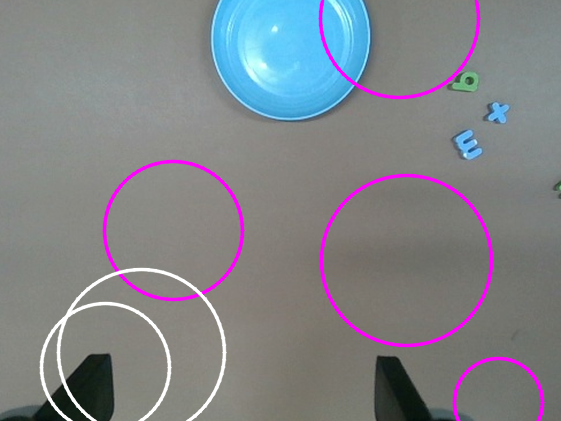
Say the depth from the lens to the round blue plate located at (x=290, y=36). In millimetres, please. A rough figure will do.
576
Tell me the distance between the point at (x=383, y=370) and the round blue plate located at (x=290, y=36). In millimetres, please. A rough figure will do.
515
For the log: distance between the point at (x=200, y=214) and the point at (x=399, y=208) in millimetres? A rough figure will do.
276
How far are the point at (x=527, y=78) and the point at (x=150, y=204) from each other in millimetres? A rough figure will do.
533
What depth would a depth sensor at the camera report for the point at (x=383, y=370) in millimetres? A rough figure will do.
142
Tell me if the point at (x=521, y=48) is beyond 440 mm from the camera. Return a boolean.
true
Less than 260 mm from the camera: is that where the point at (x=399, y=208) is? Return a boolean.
false
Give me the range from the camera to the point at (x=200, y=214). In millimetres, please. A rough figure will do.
622
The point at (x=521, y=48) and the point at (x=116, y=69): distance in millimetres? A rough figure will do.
532
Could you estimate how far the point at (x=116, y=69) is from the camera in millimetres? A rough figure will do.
590
